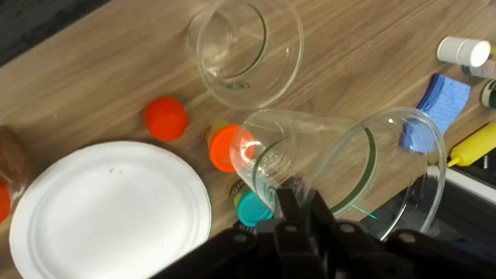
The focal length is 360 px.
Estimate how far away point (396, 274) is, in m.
0.10
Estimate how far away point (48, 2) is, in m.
1.22
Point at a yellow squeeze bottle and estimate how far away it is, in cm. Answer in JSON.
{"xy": [481, 143], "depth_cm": 59.8}
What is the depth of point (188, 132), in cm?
41.8
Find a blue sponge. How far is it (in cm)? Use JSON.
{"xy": [444, 101], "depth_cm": 52.3}
